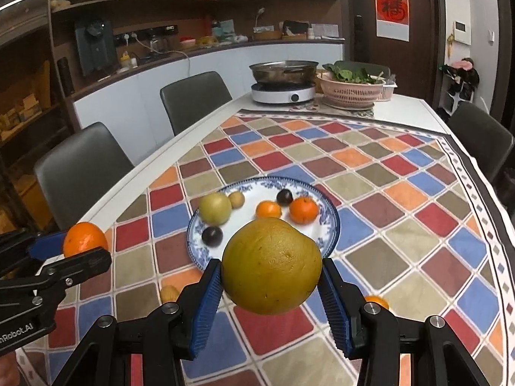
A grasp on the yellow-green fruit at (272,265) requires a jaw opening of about 5 centimeters.
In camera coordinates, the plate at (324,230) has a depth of 31 centimeters.
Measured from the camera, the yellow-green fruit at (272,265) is 9 centimeters away.
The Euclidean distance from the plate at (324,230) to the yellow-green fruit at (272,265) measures 23 centimeters.
